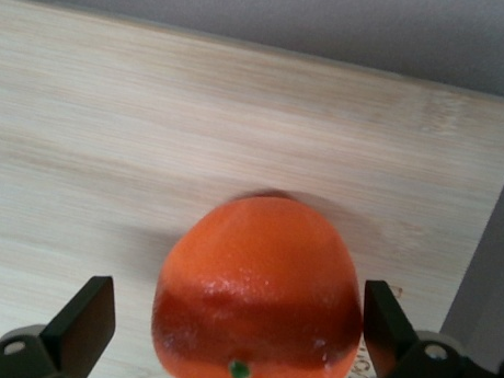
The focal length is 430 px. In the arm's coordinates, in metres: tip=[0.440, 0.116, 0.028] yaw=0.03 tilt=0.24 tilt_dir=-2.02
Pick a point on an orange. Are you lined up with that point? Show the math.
Orange: pixel (258, 291)
Spot straight below the gripper: (239, 303)
Error right in the image ≈ 0.011 m
Error up in the image ≈ 0.025 m
Image right, in the arm's axes = (cos(yaw), sin(yaw)) = (cos(0.03), sin(0.03)) = (1.000, 0.030)
Image up, in the arm's axes = (-sin(yaw), cos(yaw)) = (-0.030, 1.000)
Move = error right · image right + error up · image up = 0.011 · (1.000, 0.030) + 0.025 · (-0.030, 1.000) = (0.010, 0.025) m
New position = tip + move = (0.440, 0.116) + (0.010, 0.025) = (0.450, 0.141) m
Distance to move = √(0.010² + 0.025²) = 0.027 m
Lined up (within 0.02 m)? 0.027 ≥ 0.02, so no
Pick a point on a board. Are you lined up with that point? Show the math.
Board: pixel (132, 127)
Spot straight below the gripper: (239, 303)
Error right in the image ≈ -0.045 m
Error up in the image ≈ 0.064 m
Image right, in the arm's axes = (cos(yaw), sin(yaw)) = (cos(0.03), sin(0.03)) = (1.000, 0.030)
Image up, in the arm's axes = (-sin(yaw), cos(yaw)) = (-0.030, 1.000)
Move = error right · image right + error up · image up = -0.045 · (1.000, 0.030) + 0.064 · (-0.030, 1.000) = (-0.047, 0.063) m
New position = tip + move = (0.440, 0.116) + (-0.047, 0.063) = (0.393, 0.179) m
Distance to move = √((-0.047)² + 0.063²) = 0.079 m
Lined up (within 0.02 m)? 0.079 ≥ 0.02, so no
